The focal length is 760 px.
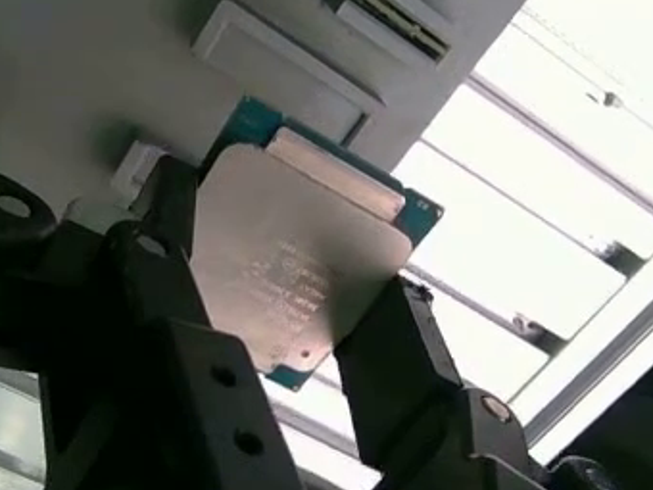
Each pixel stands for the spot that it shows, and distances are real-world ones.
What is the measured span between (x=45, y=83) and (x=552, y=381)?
0.704ft

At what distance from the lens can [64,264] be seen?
107 millimetres

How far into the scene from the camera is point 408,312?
0.470ft

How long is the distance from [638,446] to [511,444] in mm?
1434

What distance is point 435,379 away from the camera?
12.8 centimetres

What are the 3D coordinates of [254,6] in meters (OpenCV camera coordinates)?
(-0.021, -0.068, 0.222)

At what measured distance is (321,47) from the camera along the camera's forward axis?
229 millimetres

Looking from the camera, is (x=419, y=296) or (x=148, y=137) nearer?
(x=419, y=296)

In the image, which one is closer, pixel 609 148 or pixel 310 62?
pixel 310 62

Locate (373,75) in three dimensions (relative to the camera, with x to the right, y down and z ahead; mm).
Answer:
(13, -50, 234)

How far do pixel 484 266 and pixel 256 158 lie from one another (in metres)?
0.16

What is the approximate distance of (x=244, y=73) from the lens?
0.22 m

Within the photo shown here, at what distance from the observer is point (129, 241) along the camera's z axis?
4.22 inches

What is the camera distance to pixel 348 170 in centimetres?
14.1

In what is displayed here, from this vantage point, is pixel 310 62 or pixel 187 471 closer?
pixel 187 471

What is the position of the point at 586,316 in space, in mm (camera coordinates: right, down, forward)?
(95, 27, 291)

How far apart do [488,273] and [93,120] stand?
14.6 centimetres

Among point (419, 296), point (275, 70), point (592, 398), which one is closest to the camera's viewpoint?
point (419, 296)

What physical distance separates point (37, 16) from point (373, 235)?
5.16 inches

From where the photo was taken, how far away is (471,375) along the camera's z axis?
11.69 inches

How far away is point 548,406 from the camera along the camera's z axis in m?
0.31

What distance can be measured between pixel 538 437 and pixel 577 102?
0.14m

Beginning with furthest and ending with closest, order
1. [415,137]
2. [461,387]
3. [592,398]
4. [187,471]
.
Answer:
[592,398] → [415,137] → [461,387] → [187,471]
